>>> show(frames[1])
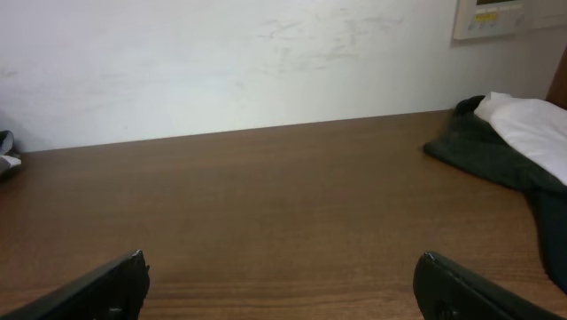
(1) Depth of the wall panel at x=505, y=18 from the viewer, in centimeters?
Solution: 52.1
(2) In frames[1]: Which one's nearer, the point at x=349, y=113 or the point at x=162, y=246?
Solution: point at x=162, y=246
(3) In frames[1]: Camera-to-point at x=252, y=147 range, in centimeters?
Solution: 55.1
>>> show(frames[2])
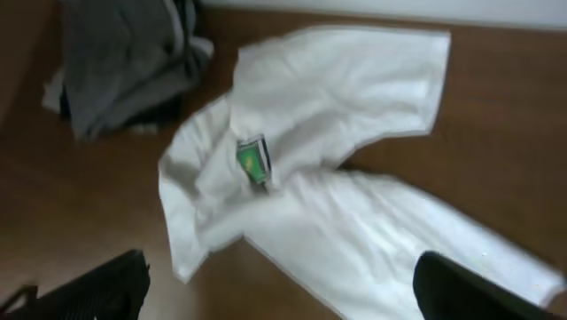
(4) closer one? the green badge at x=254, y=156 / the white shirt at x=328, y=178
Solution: white shirt
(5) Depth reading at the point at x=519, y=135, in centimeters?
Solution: 37.3
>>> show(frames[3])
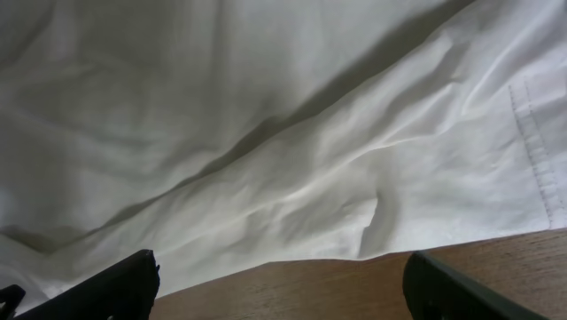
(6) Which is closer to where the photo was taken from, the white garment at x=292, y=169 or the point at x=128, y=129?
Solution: white garment at x=292, y=169
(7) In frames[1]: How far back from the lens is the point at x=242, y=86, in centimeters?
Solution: 58.7
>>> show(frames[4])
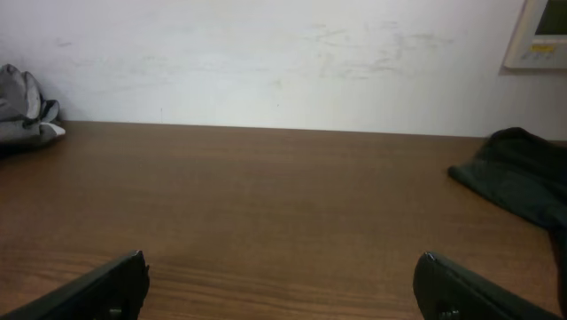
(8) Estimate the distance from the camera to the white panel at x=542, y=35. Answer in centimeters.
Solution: 48.5
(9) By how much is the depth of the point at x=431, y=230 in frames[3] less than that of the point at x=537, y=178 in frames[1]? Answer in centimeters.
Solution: 18.4
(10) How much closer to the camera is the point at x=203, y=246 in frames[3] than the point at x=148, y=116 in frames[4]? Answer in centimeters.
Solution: 42.4
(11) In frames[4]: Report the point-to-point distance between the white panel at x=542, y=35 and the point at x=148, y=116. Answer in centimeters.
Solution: 77.3
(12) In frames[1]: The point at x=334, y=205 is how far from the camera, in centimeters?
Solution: 37.7
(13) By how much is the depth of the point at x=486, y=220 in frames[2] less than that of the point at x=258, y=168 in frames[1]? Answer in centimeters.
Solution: 11.5
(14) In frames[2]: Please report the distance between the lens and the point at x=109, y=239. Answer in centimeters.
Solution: 52.7
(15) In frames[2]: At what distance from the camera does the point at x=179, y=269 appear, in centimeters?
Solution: 47.2
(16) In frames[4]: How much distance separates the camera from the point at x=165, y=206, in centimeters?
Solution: 39.6
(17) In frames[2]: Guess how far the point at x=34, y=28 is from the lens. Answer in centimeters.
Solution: 71.1
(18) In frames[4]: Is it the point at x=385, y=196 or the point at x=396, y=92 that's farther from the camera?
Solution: point at x=396, y=92
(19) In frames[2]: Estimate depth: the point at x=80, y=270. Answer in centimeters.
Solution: 53.2
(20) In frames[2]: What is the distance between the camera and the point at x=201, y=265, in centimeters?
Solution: 46.4
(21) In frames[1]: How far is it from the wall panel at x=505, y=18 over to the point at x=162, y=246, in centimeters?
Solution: 68.5
